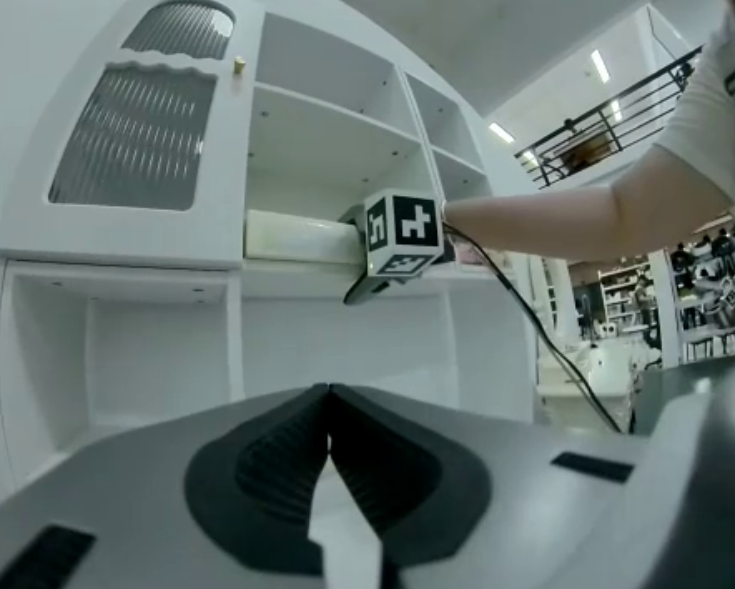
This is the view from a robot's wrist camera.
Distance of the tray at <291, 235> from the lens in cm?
Close to 29.6 centimetres.
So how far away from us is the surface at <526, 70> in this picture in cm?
It's about 318.3 centimetres away.
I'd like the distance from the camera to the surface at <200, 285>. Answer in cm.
It's about 24.0 centimetres away.
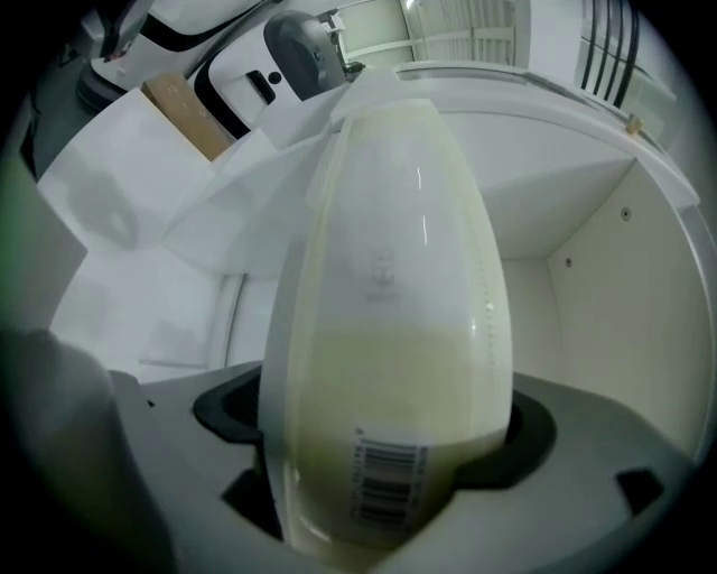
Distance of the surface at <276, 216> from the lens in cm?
Close to 20.7 centimetres.
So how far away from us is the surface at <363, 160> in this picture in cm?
It's about 10.4 centimetres away.
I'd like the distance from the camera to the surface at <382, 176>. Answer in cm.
It's about 10.0 centimetres away.
